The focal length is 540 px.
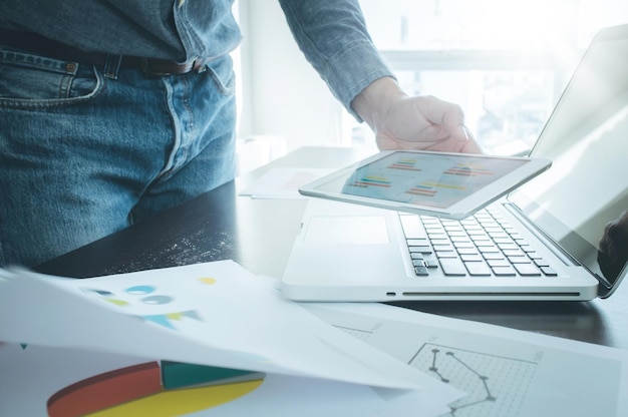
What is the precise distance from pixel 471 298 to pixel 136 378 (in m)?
0.25

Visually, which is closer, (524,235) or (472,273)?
(472,273)

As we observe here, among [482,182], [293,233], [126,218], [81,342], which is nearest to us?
[81,342]

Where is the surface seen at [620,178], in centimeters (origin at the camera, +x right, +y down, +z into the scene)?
(27, -3, 48)

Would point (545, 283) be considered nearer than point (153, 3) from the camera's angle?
Yes

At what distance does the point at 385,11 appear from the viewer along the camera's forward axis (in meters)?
2.85

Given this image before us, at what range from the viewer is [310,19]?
36.5 inches

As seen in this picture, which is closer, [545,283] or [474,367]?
[474,367]

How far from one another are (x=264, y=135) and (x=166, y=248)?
8.22 feet

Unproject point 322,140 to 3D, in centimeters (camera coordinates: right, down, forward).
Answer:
(5, -39, 309)

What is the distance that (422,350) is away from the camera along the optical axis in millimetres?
355

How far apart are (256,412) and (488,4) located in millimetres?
2845

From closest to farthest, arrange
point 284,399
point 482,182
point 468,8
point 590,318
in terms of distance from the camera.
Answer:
1. point 284,399
2. point 590,318
3. point 482,182
4. point 468,8

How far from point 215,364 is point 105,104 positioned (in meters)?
0.53

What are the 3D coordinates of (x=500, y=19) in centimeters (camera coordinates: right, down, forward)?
(94, -96, 275)

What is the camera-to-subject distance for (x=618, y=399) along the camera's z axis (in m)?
0.30

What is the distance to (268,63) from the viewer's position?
306 cm

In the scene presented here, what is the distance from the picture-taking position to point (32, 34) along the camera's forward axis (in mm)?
655

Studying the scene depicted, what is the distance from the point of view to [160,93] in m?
0.74

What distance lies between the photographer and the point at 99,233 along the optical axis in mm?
709

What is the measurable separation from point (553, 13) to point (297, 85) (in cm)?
136

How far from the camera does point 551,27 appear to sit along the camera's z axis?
2.71 metres

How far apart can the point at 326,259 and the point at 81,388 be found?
24cm
